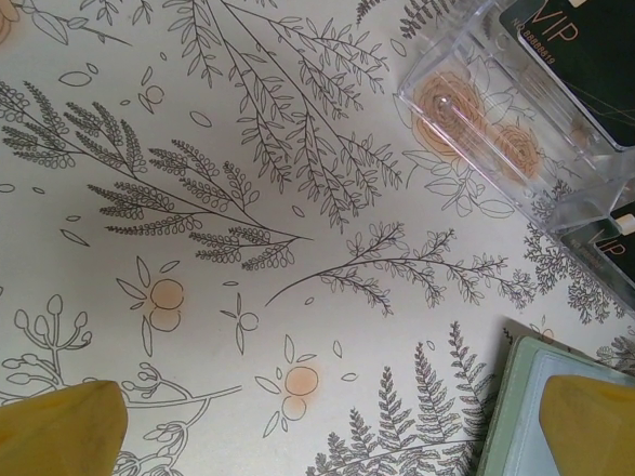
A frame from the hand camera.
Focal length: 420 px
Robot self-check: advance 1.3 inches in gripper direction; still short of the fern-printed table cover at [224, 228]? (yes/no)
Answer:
yes
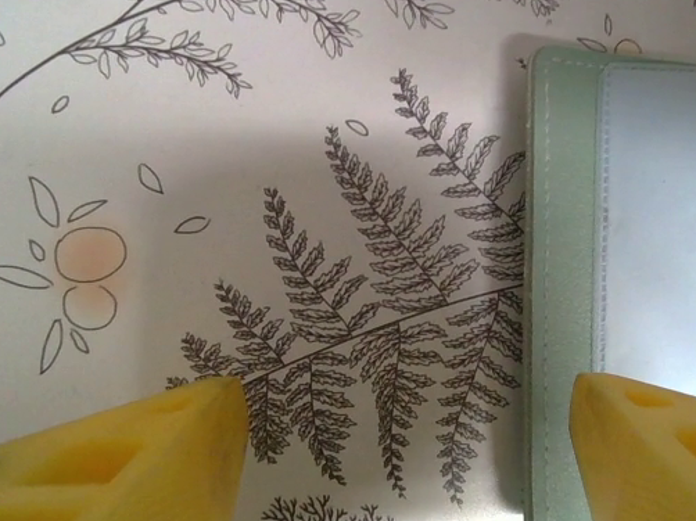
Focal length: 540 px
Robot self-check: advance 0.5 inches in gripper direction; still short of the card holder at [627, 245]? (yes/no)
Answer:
yes
